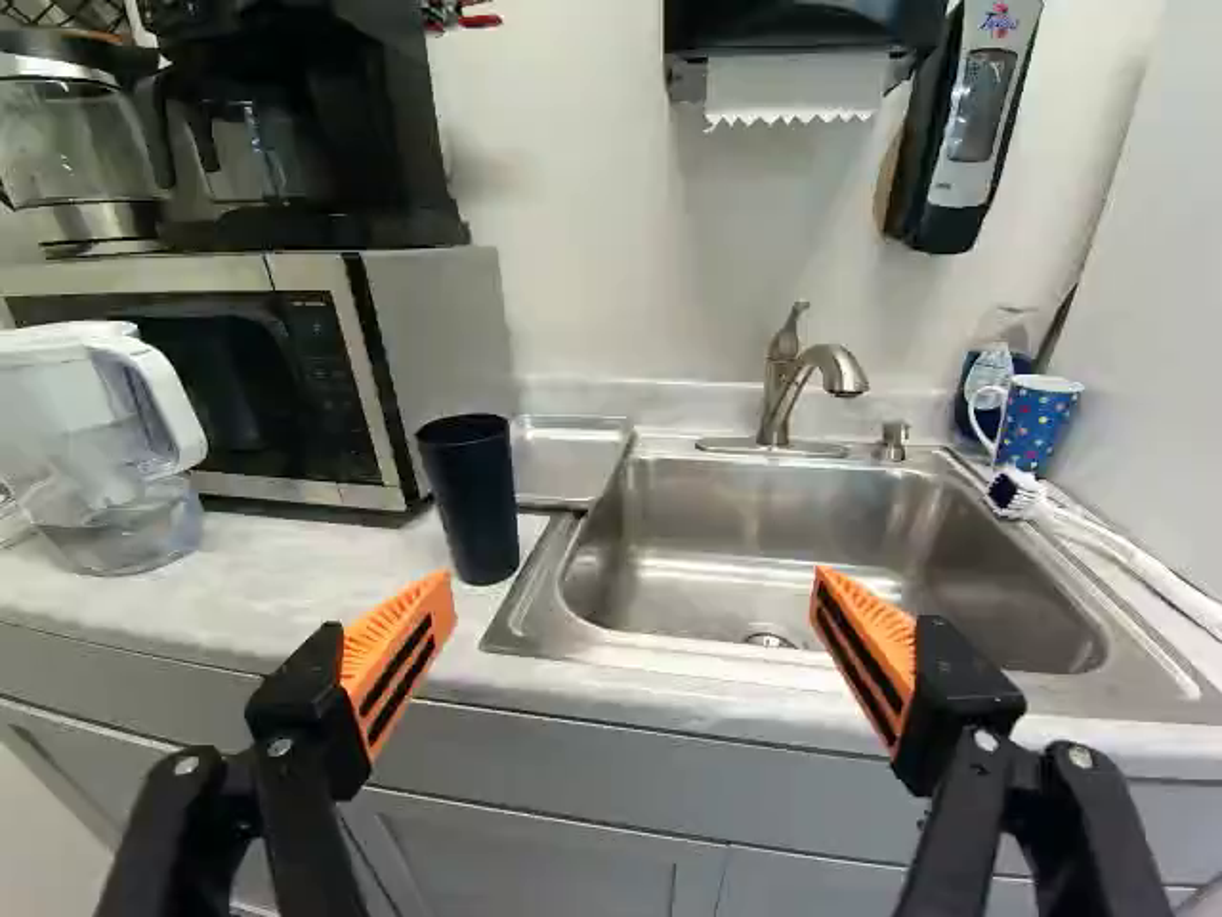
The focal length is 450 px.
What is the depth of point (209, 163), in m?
0.496
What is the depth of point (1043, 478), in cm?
69.2
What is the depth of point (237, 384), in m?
0.522
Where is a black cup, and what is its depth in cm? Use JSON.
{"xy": [464, 449], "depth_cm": 41.5}
